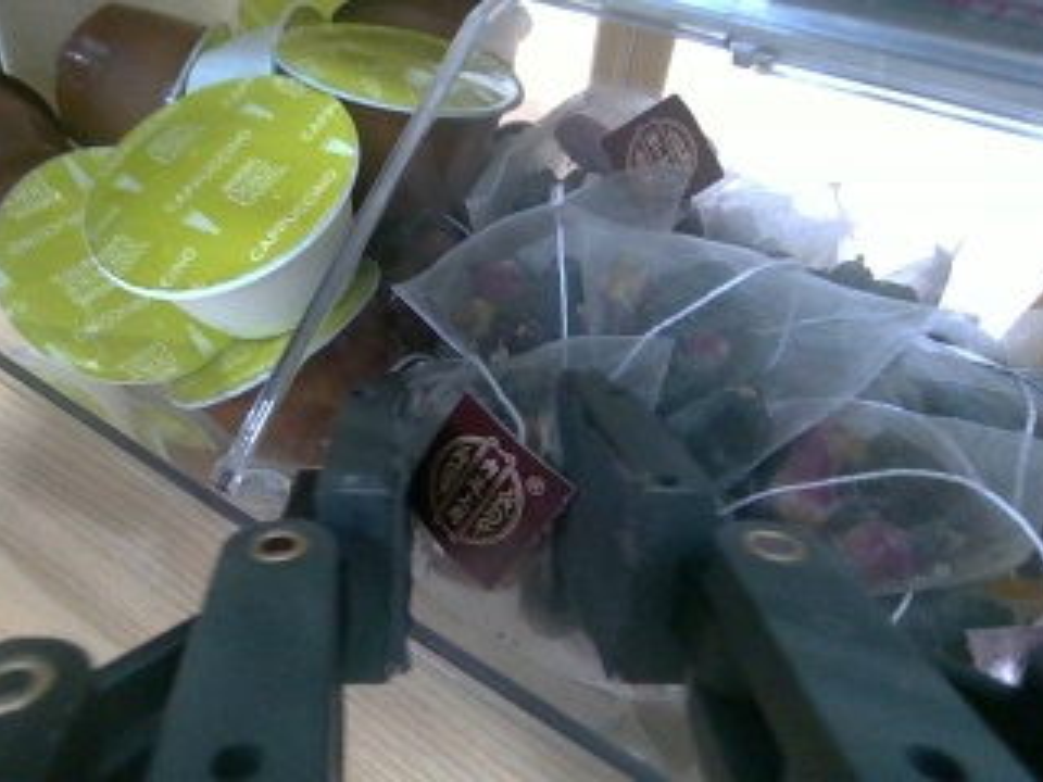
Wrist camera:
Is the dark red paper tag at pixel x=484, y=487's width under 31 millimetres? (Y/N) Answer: Y
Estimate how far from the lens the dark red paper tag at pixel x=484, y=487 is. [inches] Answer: 3.4
